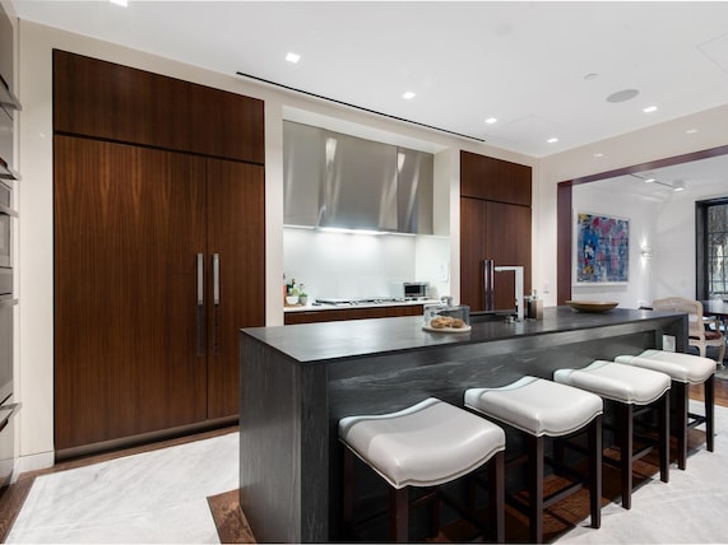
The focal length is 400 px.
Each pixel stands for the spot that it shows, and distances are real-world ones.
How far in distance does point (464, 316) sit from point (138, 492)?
6.60 feet

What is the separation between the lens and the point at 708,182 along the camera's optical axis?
6.88 metres

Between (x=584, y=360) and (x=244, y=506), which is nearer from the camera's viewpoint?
(x=244, y=506)

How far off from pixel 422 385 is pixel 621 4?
96.0 inches

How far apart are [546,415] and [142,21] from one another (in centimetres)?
312

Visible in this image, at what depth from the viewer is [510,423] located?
1.65 metres

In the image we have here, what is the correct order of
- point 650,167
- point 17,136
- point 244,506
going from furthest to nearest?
point 650,167 → point 17,136 → point 244,506

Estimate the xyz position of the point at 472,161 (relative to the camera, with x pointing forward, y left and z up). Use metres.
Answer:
(4.67, -1.28, 1.32)

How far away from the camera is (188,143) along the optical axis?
2.92 m

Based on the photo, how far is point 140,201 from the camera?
2746mm

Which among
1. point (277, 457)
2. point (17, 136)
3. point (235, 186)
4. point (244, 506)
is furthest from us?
point (235, 186)

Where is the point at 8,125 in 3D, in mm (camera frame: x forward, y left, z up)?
(2276, 2034, 842)

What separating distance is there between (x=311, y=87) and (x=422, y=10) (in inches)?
48.7

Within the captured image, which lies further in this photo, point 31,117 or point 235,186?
point 235,186

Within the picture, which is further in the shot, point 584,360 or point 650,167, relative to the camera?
point 650,167

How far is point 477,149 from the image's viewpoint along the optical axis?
15.5 feet

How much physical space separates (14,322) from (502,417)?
2764 mm

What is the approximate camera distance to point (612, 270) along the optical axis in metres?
7.06

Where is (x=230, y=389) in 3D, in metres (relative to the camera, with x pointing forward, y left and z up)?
(3.08, 1.04, -0.91)

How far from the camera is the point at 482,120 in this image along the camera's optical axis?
401 centimetres

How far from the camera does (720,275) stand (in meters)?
7.23

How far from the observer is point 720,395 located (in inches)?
150

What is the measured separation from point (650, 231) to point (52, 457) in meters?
9.60
